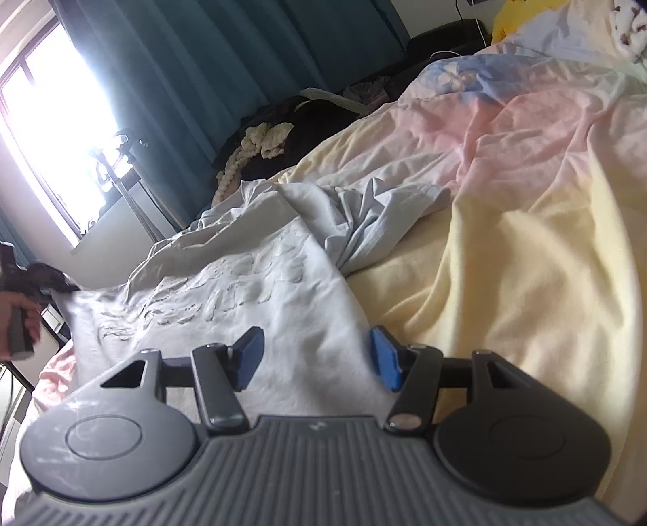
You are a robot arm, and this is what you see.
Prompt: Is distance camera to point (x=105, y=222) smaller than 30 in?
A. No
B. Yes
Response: A.

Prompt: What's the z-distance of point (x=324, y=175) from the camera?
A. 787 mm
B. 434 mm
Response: B.

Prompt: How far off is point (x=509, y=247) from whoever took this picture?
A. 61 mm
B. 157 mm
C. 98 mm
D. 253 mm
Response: B.

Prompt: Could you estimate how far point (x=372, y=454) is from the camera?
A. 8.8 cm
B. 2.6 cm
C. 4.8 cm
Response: C.

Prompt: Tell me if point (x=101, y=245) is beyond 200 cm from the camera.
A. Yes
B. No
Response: B.

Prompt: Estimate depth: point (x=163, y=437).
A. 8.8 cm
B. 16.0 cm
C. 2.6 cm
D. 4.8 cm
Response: D.

